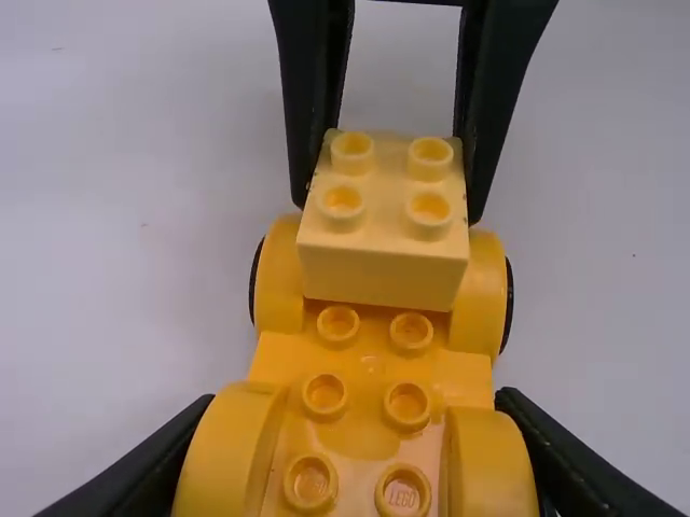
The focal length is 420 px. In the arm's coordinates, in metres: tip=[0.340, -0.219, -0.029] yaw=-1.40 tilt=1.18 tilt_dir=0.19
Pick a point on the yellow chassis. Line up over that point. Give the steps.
Yellow chassis: pixel (367, 372)
Going straight down, the gripper lands at: (356, 415)
Gap right in the picture ≈ 0.003 m
Gap up in the picture ≈ 0.006 m
Picture right, in the arm's axes = (cos(yaw), sin(yaw)) = (cos(-1.40), sin(-1.40)) = (0.170, -0.985)
Picture up, in the arm's axes = (-sin(yaw), cos(yaw)) = (0.985, 0.170)
Move = gap right × picture right + gap up × picture up = 0.003 × (0.170, -0.985) + 0.006 × (0.985, 0.170) = (0.006, -0.002) m
New position = tip + move = (0.340, -0.219) + (0.006, -0.002) = (0.346, -0.221) m
Length of the move = √(0.006² + (-0.002)²) = 0.006 m
Already lined up (within 0.02 m)? 0.006 < 0.02, so yes
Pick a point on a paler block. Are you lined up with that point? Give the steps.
Paler block: pixel (383, 273)
Going straight down, the gripper lands at: (356, 415)
Gap right in the picture ≈ 0.007 m
Gap up in the picture ≈ 0.016 m
Picture right, in the arm's axes = (cos(yaw), sin(yaw)) = (cos(-1.40), sin(-1.40)) = (0.170, -0.985)
Picture up, in the arm's axes = (-sin(yaw), cos(yaw)) = (0.985, 0.170)
Move = gap right × picture right + gap up × picture up = 0.007 × (0.170, -0.985) + 0.016 × (0.985, 0.170) = (0.017, -0.004) m
New position = tip + move = (0.340, -0.219) + (0.017, -0.004) = (0.357, -0.223) m
Length of the move = √(0.017² + (-0.004)²) = 0.017 m
Lined up (within 0.02 m)? 0.017 < 0.02, so yes
